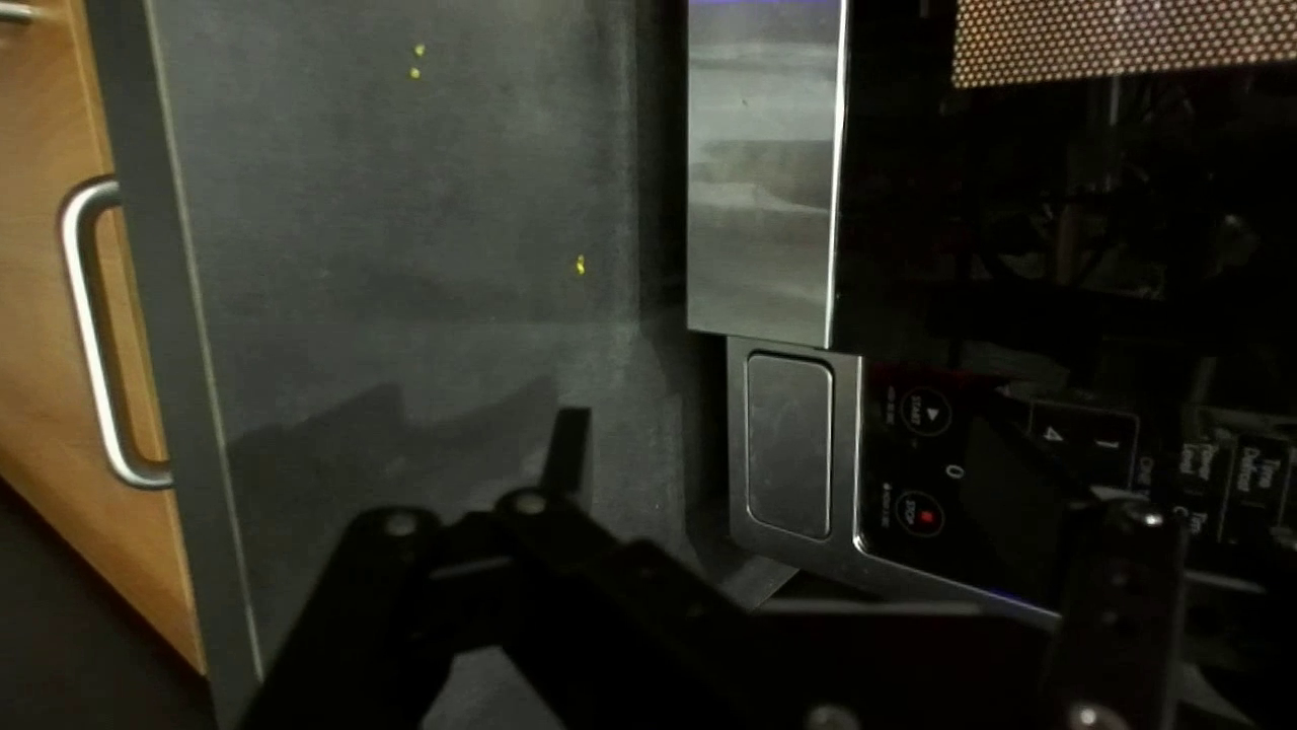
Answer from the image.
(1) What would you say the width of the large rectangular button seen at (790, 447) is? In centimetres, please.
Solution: About 3.2 cm across.
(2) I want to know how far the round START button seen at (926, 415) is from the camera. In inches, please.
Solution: Depth: 9.3 in.
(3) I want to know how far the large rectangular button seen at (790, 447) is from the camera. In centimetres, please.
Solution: Maybe 26.7 cm.
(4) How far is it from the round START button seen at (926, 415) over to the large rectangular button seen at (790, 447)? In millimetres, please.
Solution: Around 50 mm.
